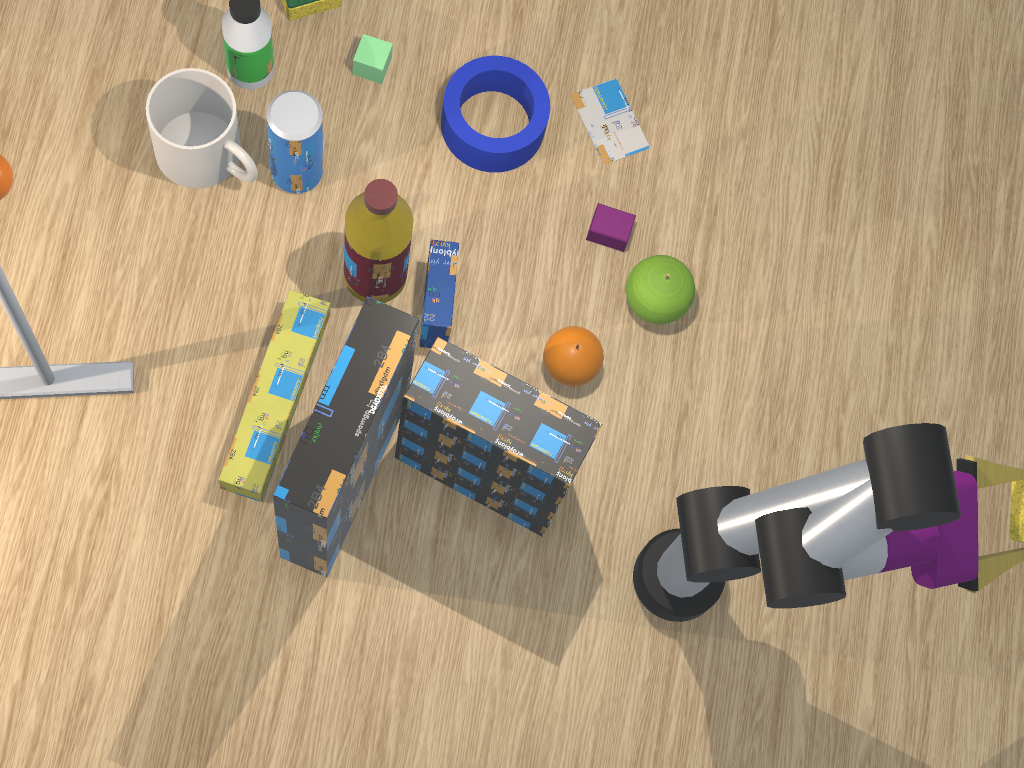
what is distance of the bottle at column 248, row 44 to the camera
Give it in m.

roughly 1.74 metres

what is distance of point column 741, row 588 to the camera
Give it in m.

roughly 1.73 metres

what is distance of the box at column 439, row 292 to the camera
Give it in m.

roughly 1.71 metres

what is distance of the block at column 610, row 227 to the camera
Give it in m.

roughly 1.79 metres

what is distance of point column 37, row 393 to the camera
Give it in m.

roughly 1.70 metres

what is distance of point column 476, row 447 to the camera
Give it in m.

roughly 1.56 metres

